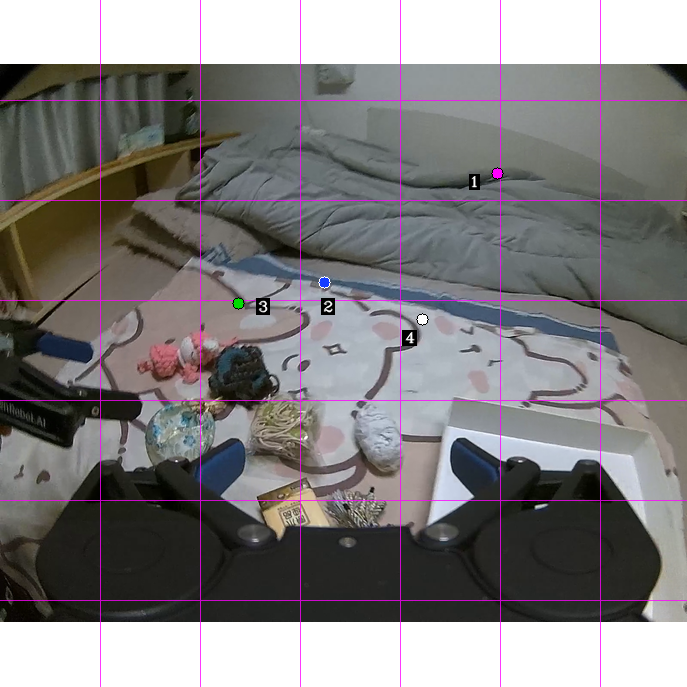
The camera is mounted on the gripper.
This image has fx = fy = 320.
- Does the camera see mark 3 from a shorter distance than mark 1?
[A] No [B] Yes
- B
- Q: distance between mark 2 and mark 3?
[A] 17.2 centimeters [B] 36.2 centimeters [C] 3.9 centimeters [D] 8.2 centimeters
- A
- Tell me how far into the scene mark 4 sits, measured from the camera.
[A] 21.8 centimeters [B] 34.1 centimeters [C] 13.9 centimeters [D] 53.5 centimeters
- D
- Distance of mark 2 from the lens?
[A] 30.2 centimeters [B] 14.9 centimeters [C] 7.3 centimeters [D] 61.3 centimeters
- D
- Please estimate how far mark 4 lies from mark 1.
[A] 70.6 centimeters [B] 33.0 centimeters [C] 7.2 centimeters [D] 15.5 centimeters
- A
